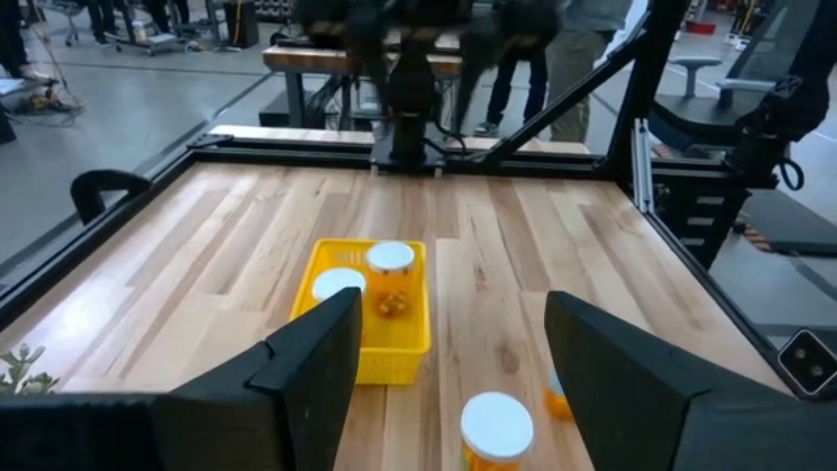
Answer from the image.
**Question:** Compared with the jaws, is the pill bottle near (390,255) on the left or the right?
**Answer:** To line up with the pill bottle near (390,255), the gripper must shift left.

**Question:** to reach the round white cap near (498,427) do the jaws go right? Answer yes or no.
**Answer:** Yes.

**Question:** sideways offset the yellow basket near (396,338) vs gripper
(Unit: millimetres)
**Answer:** The off-center distance of the yellow basket near (396,338) from the gripper centerline is 34 millimetres to the left.

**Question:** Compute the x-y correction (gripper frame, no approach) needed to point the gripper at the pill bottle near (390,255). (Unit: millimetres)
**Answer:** Aligning the claw with the pill bottle near (390,255) in the end effector's frame takes 41 millimetres to the left and 98 millimetres down.

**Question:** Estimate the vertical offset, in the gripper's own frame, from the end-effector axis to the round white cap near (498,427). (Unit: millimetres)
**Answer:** The TCP, moving up or down in the tool frame to center on the round white cap near (498,427), needs to go 144 millimetres down.

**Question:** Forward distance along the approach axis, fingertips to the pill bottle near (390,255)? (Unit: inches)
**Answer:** The along-axis distance from the fingertips to the pill bottle near (390,255) works out to 11.0 inches.

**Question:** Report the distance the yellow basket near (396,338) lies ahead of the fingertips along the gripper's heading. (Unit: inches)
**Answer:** The approach depth from the fingertips to the yellow basket near (396,338) is about 10.0 inches.

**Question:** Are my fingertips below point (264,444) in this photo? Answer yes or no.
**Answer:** No.

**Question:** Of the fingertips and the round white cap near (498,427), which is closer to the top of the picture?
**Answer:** The fingertips are closer to the top edge than the round white cap near (498,427).

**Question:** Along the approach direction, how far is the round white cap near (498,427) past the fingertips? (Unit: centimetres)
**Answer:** Along the gripper's pointing direction, the round white cap near (498,427) lies ahead of the fingertips by 11.1 centimetres.

